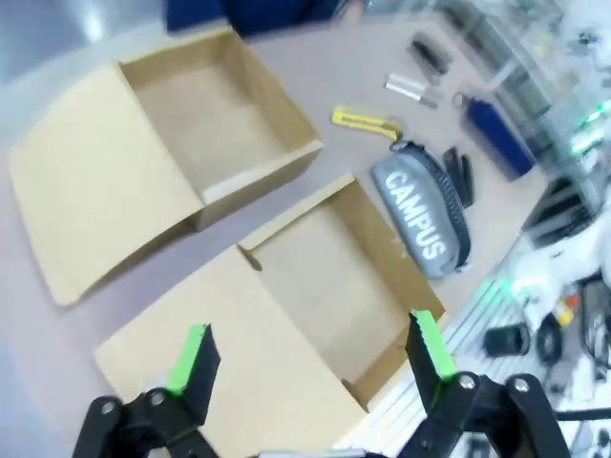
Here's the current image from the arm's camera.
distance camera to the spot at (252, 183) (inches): 15
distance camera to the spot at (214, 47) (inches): 18
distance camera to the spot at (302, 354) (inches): 14
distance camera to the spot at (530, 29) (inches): 55
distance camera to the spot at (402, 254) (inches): 18
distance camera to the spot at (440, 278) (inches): 22
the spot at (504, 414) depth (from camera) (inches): 3
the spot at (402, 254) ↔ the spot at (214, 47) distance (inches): 16
